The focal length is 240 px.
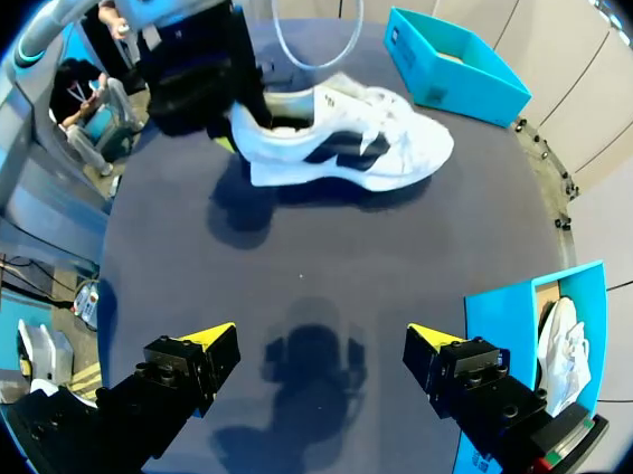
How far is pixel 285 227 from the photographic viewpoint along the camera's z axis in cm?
33.6

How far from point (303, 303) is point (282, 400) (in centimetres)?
14.1

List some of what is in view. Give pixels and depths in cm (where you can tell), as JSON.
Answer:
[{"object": "tongue", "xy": [339, 95]}, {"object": "white shoe", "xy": [339, 152], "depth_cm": 25.0}, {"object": "table", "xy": [283, 258], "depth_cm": 32.1}, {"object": "shoebox", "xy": [452, 63], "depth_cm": 30.4}]

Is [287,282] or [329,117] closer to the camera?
[329,117]

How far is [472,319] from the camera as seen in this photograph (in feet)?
0.939

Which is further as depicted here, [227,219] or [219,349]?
[227,219]

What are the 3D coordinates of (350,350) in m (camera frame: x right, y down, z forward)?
(0.044, 0.149, 0.282)

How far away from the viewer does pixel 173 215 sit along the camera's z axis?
343 mm

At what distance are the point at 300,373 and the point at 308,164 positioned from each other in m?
0.263

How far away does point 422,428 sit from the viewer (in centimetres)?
23.7

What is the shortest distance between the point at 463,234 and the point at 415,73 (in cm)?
36.5

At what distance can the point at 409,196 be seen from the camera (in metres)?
0.355

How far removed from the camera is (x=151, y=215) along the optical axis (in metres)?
0.343

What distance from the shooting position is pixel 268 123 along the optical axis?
0.241 m

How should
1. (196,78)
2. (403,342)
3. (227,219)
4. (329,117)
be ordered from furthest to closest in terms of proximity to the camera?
(227,219) > (403,342) > (329,117) > (196,78)

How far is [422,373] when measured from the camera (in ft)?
0.305

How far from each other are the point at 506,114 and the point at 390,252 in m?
0.504

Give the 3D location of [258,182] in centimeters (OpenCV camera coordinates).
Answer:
(-7.1, -6.7, 28.1)
